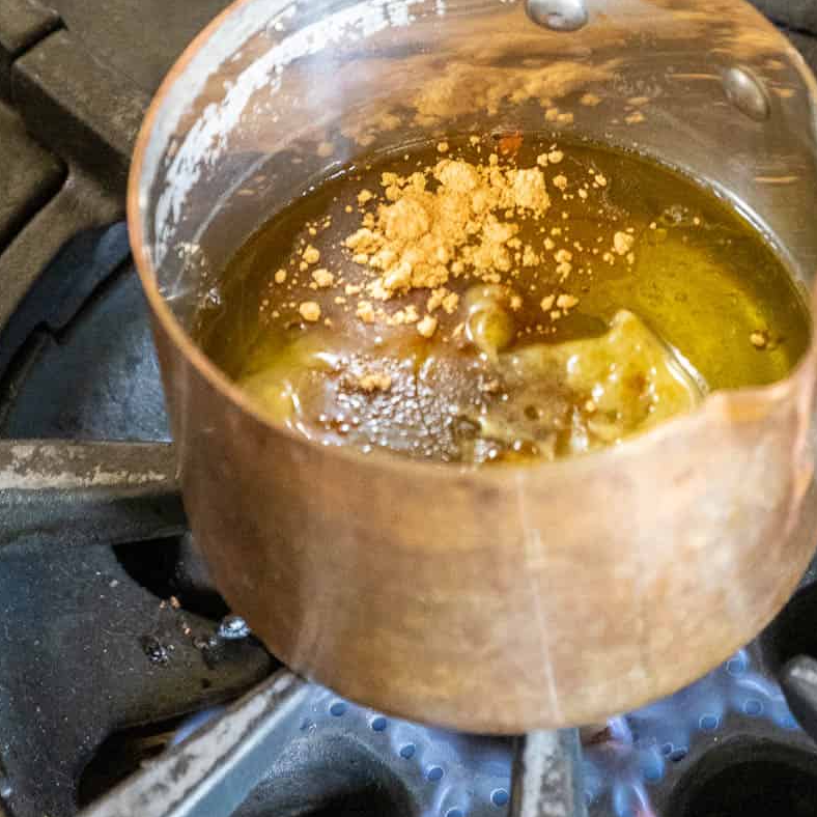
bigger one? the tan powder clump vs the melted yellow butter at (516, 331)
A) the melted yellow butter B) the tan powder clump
A)
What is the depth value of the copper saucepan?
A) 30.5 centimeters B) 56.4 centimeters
B)
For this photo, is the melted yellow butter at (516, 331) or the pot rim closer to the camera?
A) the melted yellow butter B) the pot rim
B)
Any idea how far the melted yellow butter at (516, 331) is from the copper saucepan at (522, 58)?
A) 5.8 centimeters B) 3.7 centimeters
A)
